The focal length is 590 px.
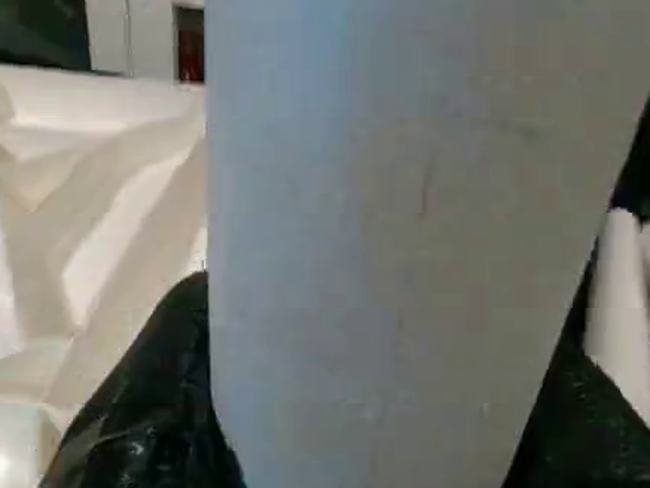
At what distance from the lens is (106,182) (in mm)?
398

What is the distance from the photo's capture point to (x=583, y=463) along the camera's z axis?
2.43 inches

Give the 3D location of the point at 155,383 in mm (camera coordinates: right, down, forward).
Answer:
(-19, 16, 65)

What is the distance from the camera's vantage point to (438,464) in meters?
0.06

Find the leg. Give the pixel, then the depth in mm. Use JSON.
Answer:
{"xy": [417, 203], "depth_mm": 50}

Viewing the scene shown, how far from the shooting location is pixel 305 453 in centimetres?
6.3

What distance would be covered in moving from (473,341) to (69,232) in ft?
1.06

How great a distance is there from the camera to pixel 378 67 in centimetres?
4.5

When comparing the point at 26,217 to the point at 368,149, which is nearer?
the point at 368,149

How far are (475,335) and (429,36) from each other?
28 millimetres

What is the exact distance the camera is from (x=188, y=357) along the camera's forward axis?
0.07 metres

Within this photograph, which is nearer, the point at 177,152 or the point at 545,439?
the point at 545,439

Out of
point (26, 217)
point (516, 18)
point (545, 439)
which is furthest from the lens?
point (26, 217)

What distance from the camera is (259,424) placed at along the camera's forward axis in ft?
0.21

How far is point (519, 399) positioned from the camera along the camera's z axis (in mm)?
64

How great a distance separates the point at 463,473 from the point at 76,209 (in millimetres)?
342

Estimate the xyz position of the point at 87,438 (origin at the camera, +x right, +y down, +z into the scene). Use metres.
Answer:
(-0.025, 0.020, 0.059)

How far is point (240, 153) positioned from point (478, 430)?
3.9 centimetres
